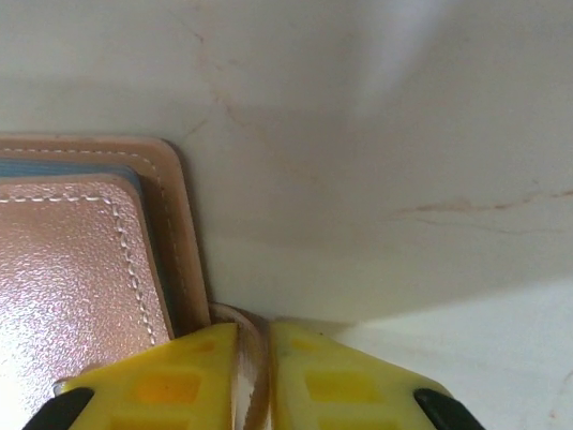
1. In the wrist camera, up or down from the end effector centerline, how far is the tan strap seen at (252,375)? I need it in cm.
I'd say 0.4cm down.
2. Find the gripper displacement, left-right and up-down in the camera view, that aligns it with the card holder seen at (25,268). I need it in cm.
Move 4.3cm to the left and 2.5cm up.
